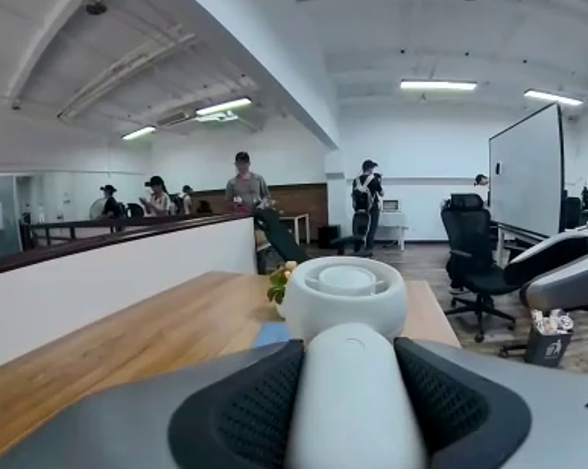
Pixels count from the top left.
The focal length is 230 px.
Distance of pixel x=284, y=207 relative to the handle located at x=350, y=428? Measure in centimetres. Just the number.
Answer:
528.5
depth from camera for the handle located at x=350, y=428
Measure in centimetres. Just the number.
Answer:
5.6
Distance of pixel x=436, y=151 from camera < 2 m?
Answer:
No.
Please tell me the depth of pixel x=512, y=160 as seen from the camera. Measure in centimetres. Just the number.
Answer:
132.6
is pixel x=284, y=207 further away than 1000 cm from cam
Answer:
No.
